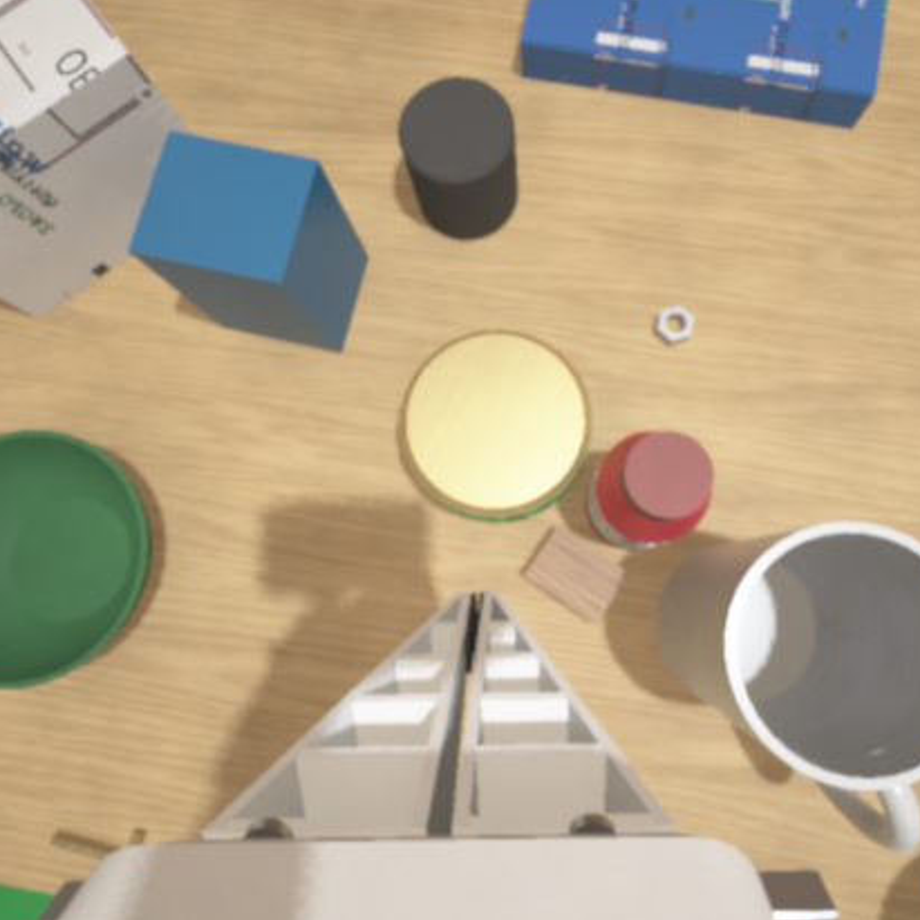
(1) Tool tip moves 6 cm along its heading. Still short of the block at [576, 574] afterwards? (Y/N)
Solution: Y.
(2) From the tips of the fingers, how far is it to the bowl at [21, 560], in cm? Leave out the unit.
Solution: 27.9
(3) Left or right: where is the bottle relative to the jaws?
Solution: right
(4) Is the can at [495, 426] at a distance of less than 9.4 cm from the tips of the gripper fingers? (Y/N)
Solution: N.
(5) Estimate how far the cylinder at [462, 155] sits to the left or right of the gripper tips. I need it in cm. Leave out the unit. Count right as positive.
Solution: -1.5
